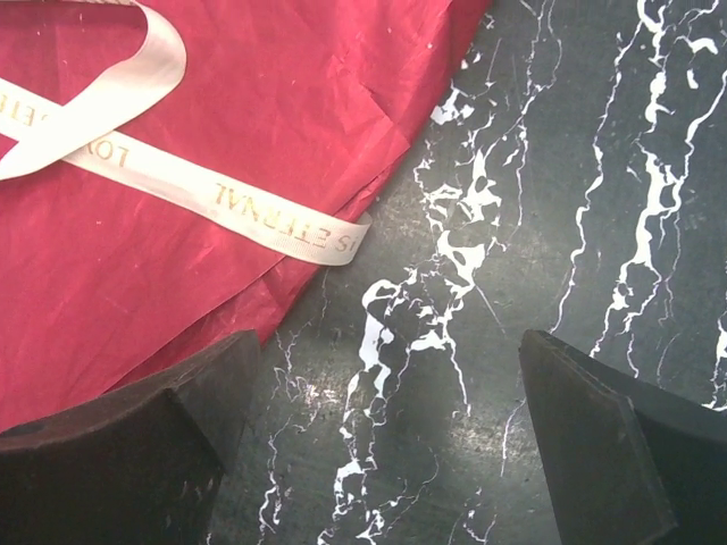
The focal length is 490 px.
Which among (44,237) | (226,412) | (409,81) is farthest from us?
(44,237)

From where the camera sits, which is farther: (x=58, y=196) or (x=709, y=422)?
(x=58, y=196)

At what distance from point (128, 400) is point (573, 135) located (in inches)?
10.22

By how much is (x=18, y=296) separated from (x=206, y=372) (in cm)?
19.0

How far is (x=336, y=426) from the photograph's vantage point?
277 mm

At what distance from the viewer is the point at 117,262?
24.6cm

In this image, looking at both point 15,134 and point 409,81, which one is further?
point 15,134

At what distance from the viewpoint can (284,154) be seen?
240 millimetres

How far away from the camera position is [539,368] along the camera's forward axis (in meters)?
0.127

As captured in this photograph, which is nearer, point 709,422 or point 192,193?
point 709,422

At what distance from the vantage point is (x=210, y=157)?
9.59 inches

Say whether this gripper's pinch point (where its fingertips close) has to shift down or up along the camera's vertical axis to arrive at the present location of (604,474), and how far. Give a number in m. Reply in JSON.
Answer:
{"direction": "down", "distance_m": 0.018}

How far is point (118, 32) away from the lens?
0.241m

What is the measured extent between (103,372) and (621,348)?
0.267 m

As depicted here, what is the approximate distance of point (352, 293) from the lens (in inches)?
10.91

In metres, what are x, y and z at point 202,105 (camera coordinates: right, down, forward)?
(-0.077, -0.081, 0.244)

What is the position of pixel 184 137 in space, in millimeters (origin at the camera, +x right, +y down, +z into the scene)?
(-86, -65, 245)

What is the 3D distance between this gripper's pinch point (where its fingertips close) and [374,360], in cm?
13.1

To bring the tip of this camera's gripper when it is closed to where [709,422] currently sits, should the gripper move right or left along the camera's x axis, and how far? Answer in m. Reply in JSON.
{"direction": "right", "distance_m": 0.050}

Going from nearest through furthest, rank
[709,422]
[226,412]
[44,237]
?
1. [709,422]
2. [226,412]
3. [44,237]

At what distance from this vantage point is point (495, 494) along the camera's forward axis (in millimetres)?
272

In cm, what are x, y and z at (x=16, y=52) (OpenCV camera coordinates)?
(-16.9, -10.8, 25.1)

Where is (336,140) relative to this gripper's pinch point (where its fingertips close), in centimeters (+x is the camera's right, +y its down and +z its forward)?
(-1.4, -8.2, 8.8)

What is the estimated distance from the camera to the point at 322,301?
0.278 m

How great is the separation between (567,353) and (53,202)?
0.824 feet

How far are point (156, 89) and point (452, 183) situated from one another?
0.517 ft

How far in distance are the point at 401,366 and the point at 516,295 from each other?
0.248 feet
